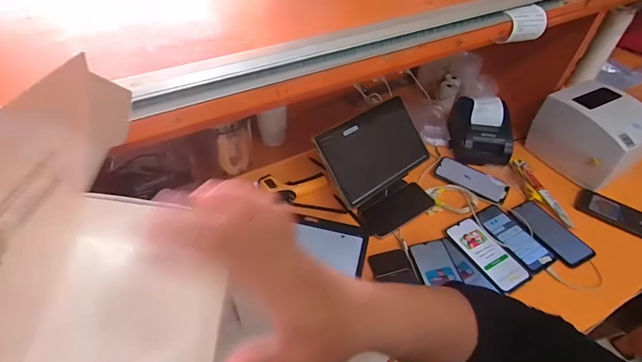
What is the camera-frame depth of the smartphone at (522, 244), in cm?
75.4
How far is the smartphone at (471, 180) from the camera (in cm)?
86.4
